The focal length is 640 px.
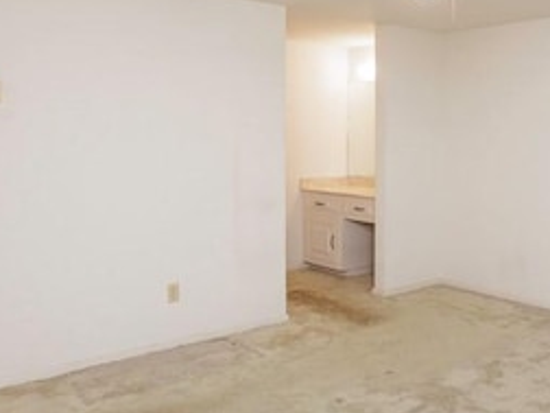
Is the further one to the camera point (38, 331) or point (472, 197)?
point (472, 197)

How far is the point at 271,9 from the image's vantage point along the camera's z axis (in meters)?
4.63

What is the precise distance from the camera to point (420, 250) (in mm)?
5550

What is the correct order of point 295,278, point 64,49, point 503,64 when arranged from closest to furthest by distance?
point 64,49 → point 503,64 → point 295,278

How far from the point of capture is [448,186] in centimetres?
565

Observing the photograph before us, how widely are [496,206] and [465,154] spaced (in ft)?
1.84

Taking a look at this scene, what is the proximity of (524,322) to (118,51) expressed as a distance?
10.8 ft

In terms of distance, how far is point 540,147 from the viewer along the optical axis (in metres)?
4.78

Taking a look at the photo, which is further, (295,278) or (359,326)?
(295,278)

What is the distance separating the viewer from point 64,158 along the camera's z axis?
412cm

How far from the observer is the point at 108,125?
13.9ft

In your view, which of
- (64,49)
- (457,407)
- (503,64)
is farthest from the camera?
(503,64)

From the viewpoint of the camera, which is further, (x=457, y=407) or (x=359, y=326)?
(x=359, y=326)

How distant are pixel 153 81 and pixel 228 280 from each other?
143 centimetres

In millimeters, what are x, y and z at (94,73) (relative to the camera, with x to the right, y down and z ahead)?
(-1020, -811, 4155)

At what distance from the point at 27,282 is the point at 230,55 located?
183 cm

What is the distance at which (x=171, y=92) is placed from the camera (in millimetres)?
4384

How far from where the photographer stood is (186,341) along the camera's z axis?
4.60 m

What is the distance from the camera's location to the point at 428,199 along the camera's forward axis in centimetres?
557

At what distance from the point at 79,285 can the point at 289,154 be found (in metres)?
2.73

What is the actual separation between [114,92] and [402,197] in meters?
2.43

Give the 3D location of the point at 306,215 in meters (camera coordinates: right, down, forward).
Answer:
(0.35, 0.08, 6.49)

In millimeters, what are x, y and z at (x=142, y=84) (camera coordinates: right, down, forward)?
(-779, -780, 4295)
